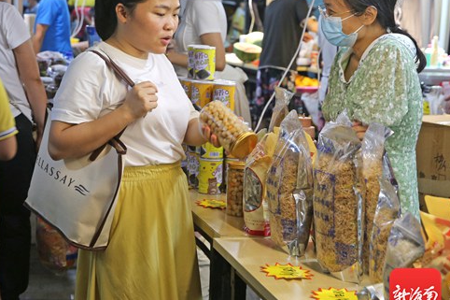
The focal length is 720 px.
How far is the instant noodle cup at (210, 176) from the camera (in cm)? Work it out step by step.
Edge pixels: (209, 158), (209, 194)
Physical size ≈ 13.8 cm
Size in the image = 194 - 158 = 36 px
Distance from the camera = focal length * physical size / size in the image = 720 * 13.8 / 36 = 276.0 cm
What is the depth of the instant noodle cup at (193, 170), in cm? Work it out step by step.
Edge pixels: (192, 146), (191, 188)
Physical size ≈ 16.6 cm
Size in the image = sqrt((192 - 191)^2 + (188 - 146)^2) = 42 px
Distance from the camera = focal length * physical size / size in the image = 720 * 16.6 / 42 = 284.6 cm
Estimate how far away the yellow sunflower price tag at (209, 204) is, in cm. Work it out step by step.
Edge pixels: (195, 202), (226, 206)
Physical size ≈ 11.1 cm
Size in the image = sqrt((226 - 195)^2 + (206 - 202)^2) = 31 px
Distance from the camera = focal length * physical size / size in the image = 720 * 11.1 / 31 = 257.8 cm
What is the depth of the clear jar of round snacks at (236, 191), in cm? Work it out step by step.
Edge pixels: (236, 159), (233, 216)
Physical size ≈ 19.1 cm
Size in the image = sqrt((236 - 233)^2 + (216 - 159)^2) = 57 px
Distance from the camera = focal length * physical size / size in the image = 720 * 19.1 / 57 = 241.3 cm
